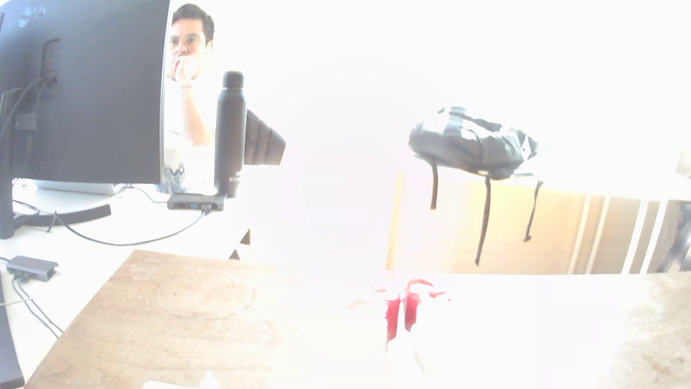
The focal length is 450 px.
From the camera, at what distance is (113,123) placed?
52.9 centimetres

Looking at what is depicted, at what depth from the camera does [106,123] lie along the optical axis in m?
0.53

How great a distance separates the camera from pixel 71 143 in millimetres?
533

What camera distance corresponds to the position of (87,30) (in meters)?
0.47

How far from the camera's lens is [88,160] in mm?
545

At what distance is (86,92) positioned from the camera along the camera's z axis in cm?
50.8

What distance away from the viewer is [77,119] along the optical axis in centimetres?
52.1

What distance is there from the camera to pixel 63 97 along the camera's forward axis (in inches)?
19.90
